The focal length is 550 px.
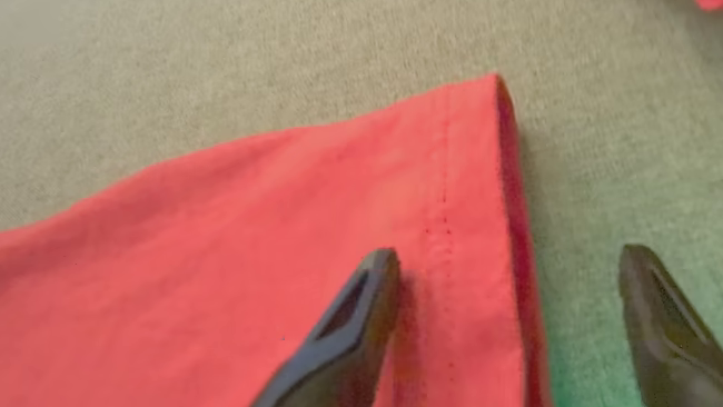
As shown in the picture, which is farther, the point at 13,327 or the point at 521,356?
the point at 13,327

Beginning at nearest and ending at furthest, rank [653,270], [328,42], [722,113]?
[653,270] → [722,113] → [328,42]

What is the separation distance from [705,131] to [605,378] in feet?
0.22

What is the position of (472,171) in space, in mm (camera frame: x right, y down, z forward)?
(24, -7, 121)

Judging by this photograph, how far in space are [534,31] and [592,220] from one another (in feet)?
0.22

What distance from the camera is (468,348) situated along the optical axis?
0.10 m

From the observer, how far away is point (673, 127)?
125 millimetres

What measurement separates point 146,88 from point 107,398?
0.12 m

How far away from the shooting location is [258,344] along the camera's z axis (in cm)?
13.3

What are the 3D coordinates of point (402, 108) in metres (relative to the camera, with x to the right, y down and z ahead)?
(0.011, -0.025, 0.144)

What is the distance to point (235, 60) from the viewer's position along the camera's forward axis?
0.21 meters

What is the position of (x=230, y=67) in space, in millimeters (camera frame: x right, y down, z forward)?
(-45, -48, 213)

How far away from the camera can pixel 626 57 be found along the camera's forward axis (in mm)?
141

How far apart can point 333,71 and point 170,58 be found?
0.258 ft

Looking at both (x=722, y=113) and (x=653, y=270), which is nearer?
(x=653, y=270)

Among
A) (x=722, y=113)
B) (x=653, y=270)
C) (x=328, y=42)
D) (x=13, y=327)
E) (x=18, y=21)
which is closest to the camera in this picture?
(x=653, y=270)

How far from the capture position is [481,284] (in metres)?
0.11

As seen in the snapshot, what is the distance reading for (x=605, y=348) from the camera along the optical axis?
109mm

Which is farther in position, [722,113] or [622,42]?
[622,42]

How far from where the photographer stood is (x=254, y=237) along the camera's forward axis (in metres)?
0.15

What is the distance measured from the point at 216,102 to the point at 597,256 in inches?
5.53

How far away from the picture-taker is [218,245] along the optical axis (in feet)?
0.50

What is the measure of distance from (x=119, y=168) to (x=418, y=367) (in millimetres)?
142
